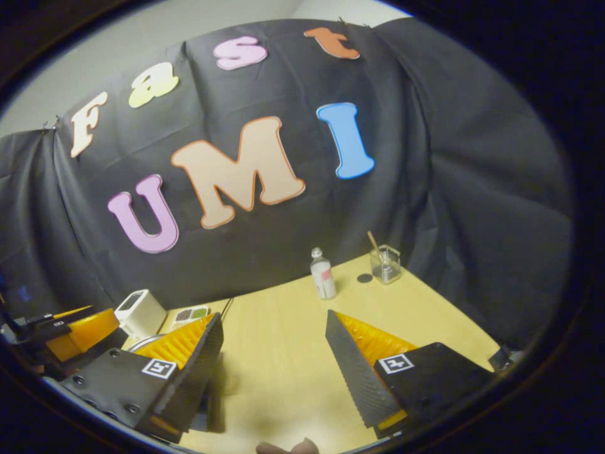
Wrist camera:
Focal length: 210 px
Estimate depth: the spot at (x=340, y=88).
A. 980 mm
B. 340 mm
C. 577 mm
C
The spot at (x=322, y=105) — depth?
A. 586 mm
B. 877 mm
A
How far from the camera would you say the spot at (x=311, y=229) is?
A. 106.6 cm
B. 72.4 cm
B
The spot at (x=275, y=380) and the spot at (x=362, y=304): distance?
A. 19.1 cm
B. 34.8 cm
B
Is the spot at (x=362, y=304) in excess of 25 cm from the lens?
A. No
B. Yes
B
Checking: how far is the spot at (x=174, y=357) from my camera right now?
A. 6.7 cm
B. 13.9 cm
A
